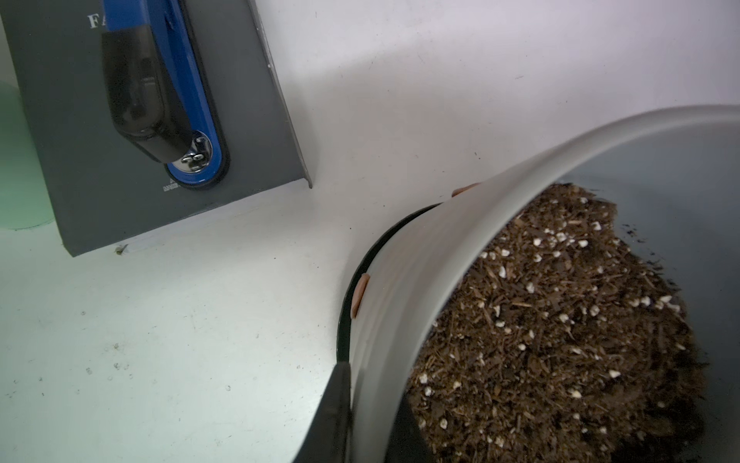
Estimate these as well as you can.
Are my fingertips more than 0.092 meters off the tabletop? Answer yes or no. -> yes
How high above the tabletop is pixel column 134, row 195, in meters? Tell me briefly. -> It's 0.042 meters up.
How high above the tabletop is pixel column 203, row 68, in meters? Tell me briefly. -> Its height is 0.040 meters.
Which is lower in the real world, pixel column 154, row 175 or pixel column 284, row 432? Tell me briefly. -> It's pixel column 284, row 432.
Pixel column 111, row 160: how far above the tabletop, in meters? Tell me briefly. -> It's 0.042 meters up.
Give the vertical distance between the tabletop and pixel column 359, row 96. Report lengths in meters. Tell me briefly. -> Its height is 0.000 meters.
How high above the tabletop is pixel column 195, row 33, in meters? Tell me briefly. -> It's 0.040 meters up.
